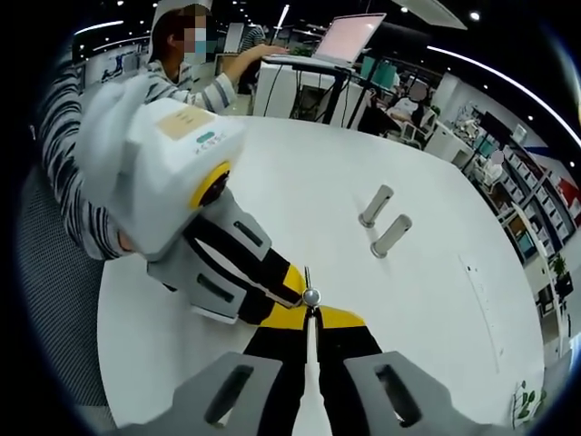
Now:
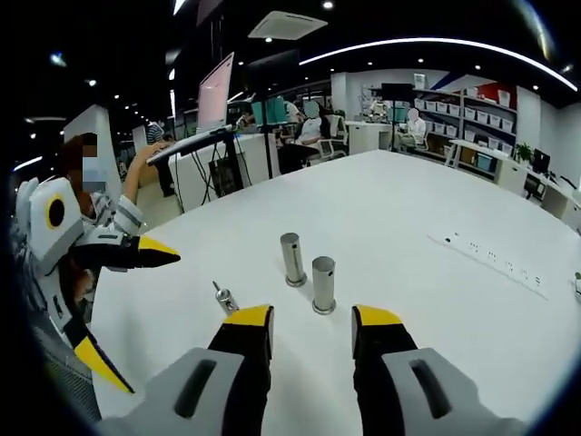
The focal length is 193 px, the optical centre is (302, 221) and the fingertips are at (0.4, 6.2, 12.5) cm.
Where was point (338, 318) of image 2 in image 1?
[383, 265]
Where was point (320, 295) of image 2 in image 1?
[382, 242]
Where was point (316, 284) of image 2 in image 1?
[389, 232]
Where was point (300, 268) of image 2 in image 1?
[376, 215]
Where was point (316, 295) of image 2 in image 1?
[380, 240]
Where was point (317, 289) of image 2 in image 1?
[386, 236]
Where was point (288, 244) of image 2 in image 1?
[384, 194]
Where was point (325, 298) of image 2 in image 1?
[384, 246]
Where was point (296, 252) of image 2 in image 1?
[384, 203]
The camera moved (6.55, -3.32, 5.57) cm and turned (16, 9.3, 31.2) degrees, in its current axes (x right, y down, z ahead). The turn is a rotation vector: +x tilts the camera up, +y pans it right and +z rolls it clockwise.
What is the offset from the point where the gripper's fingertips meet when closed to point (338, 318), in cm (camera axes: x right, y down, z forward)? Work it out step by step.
Same point in image 1: (383, 265)
Lens distortion: too large to triangulate
Depth by eye ~ 17.6 cm
Right of the camera ~ 3.7 cm
Down from the camera ~ 9.8 cm
From the fingertips = (right, down, depth) - fingertips = (3.7, 9.8, 17.6) - (0.4, 6.2, 12.5) = (3.3, 3.6, 5.1) cm
Would closing now pinch that exact spot? no
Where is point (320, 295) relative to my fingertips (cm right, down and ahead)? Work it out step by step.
Same point in image 1: (382, 242)
Lens distortion: too large to triangulate
Depth by eye ~ 16.8 cm
Right of the camera ~ 1.6 cm
Down from the camera ~ 6.8 cm
From the fingertips = (right, down, depth) - fingertips = (1.6, 6.8, 16.8) - (0.4, 6.2, 12.5) = (1.2, 0.6, 4.3) cm
Would closing now pinch that exact spot? no
